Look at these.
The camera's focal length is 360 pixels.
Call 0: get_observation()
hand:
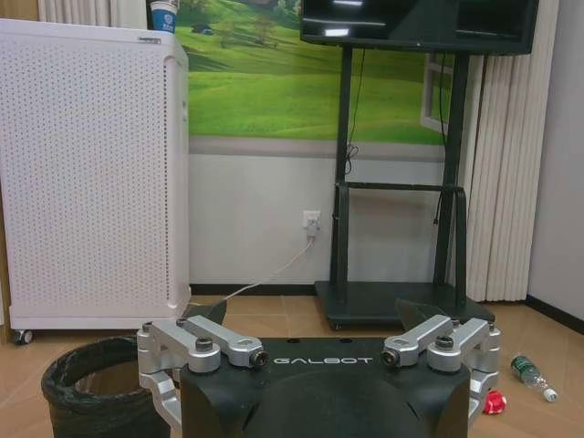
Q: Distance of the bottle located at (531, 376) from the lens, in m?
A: 1.09 m
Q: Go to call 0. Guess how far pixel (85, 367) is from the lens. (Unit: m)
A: 0.73 m
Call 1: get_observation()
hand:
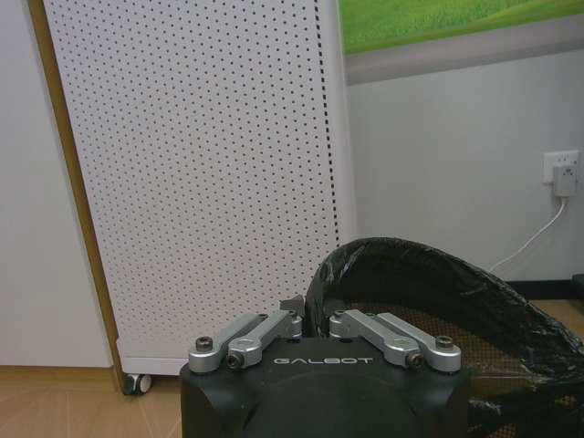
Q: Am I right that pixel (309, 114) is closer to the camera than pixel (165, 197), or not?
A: yes
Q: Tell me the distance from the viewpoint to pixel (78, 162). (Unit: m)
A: 0.73 m
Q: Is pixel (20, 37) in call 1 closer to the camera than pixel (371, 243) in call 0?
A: yes
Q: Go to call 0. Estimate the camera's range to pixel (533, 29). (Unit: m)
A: 1.43 m
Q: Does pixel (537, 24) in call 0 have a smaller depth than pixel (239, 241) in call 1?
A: no
